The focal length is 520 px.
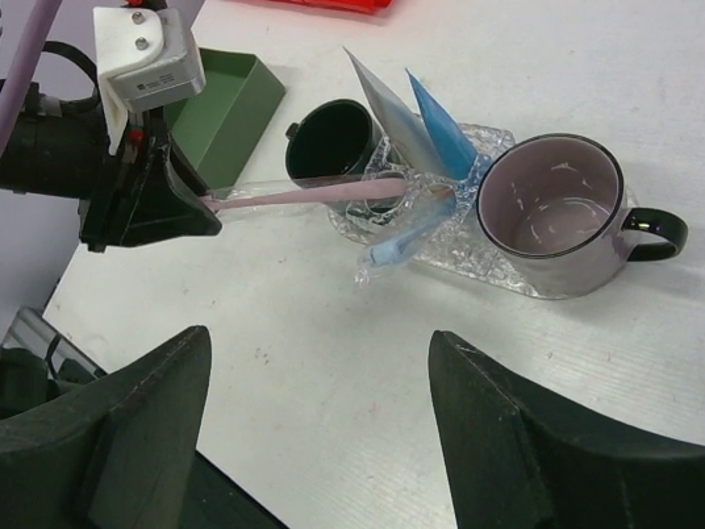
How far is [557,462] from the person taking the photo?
2.77 inches

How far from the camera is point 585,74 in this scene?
45.1 centimetres

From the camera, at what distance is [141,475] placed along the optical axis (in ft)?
0.30

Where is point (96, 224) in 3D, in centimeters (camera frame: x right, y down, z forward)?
(-15.7, -2.5, 31.0)

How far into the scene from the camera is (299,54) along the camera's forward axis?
0.66 m

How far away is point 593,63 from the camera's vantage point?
0.45 metres

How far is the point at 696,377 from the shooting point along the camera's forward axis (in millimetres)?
336

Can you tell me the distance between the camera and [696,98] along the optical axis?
398mm

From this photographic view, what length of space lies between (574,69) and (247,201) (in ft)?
1.00

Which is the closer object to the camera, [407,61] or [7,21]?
[407,61]

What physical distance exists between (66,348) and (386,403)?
0.50 m

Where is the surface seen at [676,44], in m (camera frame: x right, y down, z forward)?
(0.255, -0.173, 0.420)

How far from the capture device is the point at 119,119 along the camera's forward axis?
25.9 centimetres

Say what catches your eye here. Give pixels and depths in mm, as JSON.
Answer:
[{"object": "blue toothpaste", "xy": [441, 126], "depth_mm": 352}, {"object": "grey mug", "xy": [560, 212], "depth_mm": 405}, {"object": "tray", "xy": [468, 258], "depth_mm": 444}, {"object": "white-grey toothpaste", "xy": [380, 94], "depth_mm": 348}]

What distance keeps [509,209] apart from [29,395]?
0.51 meters

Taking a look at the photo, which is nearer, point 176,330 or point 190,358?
point 190,358

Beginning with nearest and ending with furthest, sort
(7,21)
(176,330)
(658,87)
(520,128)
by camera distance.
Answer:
(658,87) → (520,128) → (176,330) → (7,21)
